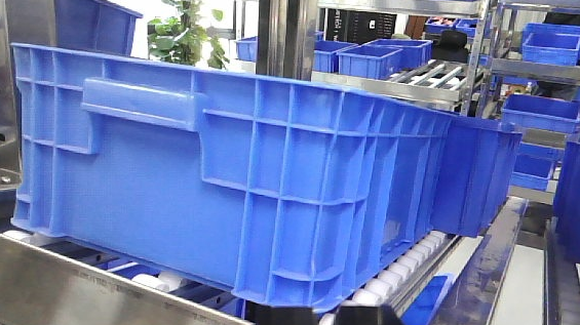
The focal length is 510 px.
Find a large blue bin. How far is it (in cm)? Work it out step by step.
Position in the image: (200, 174)
Endpoints: (206, 282), (234, 72)
Apparent span = sqrt((234 - 206)^2 + (282 - 72)^2) = 212 px
True span: about 16.7 cm
Distance = focal length * true span / apparent span = 510 * 16.7 / 212 = 40.2 cm
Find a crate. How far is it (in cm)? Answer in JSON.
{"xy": [91, 24], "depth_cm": 126.3}
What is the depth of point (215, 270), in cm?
40.9
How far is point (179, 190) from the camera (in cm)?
40.9
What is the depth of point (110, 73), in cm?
41.3
